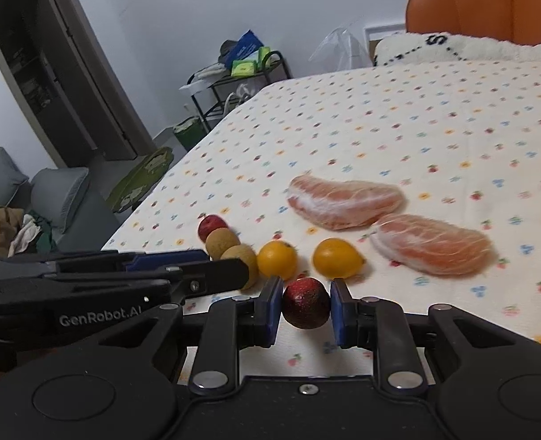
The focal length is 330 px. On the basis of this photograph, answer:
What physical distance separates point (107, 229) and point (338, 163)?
59.08 inches

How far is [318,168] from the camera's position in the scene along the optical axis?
0.279 metres

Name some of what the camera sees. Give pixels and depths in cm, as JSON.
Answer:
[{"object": "oranges", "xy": [278, 259], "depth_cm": 19.7}, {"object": "dark red fruit", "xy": [306, 303], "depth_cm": 12.4}]

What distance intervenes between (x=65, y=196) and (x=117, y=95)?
1.361 meters

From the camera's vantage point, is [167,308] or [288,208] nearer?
[167,308]

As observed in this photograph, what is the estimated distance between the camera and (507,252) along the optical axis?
0.490 feet

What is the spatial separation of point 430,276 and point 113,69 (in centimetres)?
275.4

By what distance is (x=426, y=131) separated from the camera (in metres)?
0.258

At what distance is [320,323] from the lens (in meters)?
0.126

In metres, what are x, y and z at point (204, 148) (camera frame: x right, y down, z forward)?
(-0.085, -0.090, 0.409)

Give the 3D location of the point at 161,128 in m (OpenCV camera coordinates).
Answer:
(-0.964, -0.777, 2.722)

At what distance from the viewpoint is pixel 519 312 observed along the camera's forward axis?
0.406ft

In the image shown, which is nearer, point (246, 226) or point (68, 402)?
point (68, 402)

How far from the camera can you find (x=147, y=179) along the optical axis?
2.285m

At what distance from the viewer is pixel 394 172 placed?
23.7cm

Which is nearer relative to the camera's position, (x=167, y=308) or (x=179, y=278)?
(x=167, y=308)

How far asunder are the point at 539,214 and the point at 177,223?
29.2 centimetres

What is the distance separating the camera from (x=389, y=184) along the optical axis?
218 mm
